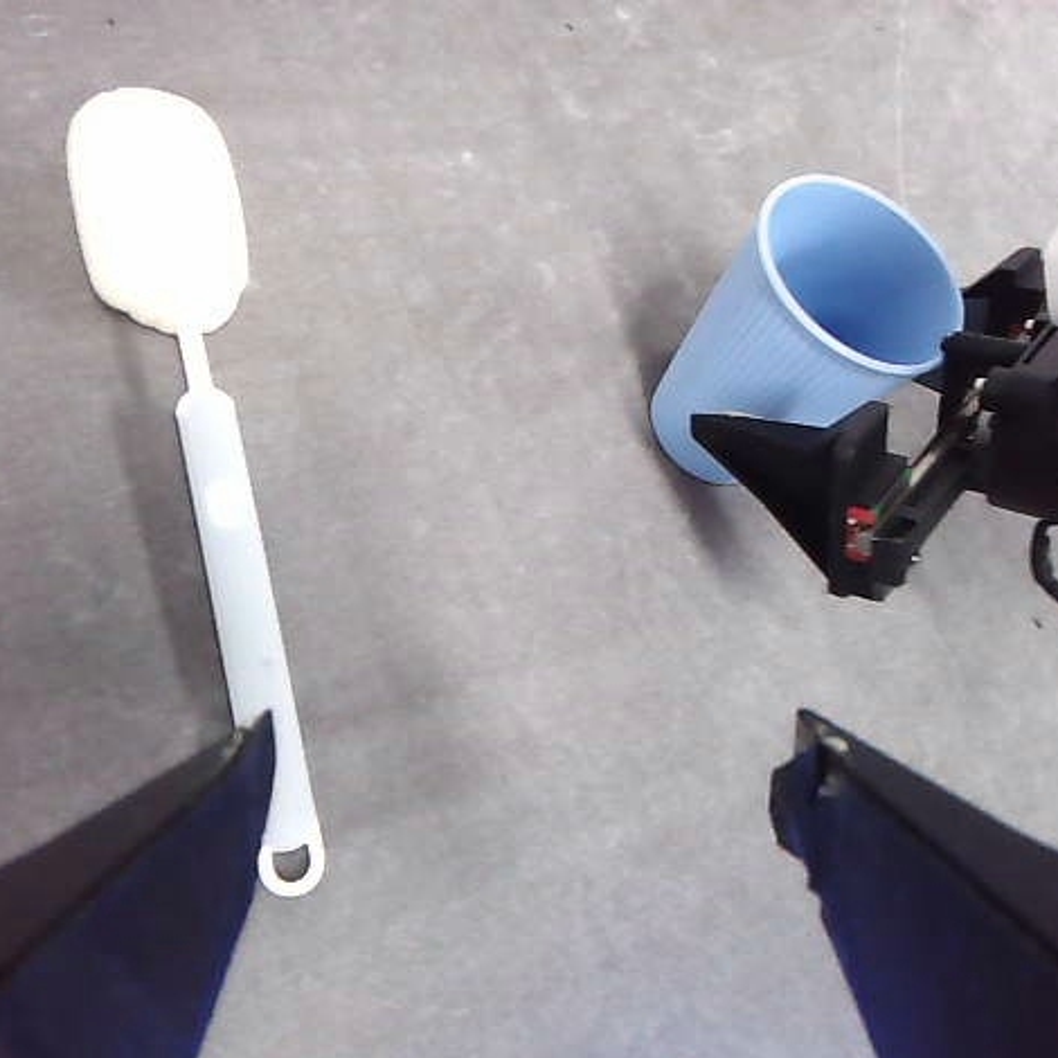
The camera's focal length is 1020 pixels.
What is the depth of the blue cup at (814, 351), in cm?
37.2
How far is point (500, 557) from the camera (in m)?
0.386
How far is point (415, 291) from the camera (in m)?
0.430
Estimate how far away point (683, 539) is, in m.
0.419
